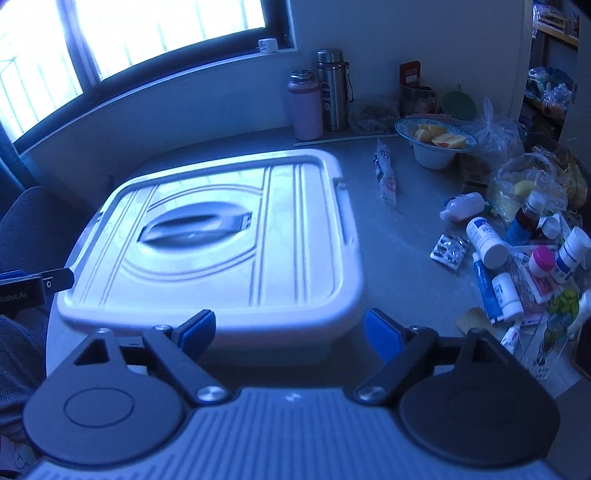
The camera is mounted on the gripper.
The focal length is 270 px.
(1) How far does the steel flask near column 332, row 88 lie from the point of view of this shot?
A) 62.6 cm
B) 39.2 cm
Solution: A
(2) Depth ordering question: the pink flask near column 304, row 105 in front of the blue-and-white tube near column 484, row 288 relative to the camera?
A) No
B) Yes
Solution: A
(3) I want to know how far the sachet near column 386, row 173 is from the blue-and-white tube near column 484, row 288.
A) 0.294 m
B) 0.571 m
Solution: A
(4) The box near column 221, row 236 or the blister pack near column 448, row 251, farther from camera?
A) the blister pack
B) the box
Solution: A
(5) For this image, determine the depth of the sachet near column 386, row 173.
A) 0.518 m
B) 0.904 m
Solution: A
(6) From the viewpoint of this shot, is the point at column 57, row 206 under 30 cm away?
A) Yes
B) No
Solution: B
